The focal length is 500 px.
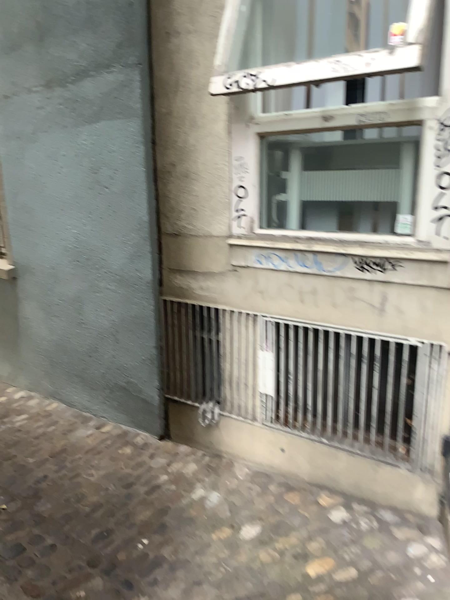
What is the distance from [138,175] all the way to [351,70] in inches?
53.1

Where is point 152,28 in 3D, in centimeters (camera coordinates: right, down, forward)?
(-36, -135, 254)

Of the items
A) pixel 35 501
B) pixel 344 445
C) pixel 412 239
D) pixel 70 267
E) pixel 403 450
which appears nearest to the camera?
pixel 412 239

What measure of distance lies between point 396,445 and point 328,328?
603 millimetres

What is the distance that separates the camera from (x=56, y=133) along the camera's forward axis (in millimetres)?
3176

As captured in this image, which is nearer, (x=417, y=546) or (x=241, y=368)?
(x=417, y=546)

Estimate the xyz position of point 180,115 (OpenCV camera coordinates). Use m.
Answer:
(-0.22, -0.91, 2.55)

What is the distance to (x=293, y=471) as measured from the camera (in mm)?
2527

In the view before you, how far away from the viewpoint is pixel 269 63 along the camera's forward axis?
2.49 meters

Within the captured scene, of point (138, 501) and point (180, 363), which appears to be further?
point (180, 363)

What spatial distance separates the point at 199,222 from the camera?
103 inches

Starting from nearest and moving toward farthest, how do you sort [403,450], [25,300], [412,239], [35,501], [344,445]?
[412,239]
[403,450]
[344,445]
[35,501]
[25,300]

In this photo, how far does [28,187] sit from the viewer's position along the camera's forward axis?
3.56 m

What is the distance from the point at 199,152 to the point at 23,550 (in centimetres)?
204

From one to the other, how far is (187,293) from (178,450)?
947mm

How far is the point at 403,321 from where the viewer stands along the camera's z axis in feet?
6.80

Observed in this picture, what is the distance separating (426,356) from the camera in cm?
210

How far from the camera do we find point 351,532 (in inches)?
84.5

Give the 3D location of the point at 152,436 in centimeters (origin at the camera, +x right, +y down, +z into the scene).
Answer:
(-45, 90, 313)

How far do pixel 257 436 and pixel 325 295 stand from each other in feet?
2.90

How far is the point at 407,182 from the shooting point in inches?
83.6

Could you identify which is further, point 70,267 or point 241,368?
point 70,267

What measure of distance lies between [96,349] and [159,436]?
73 cm
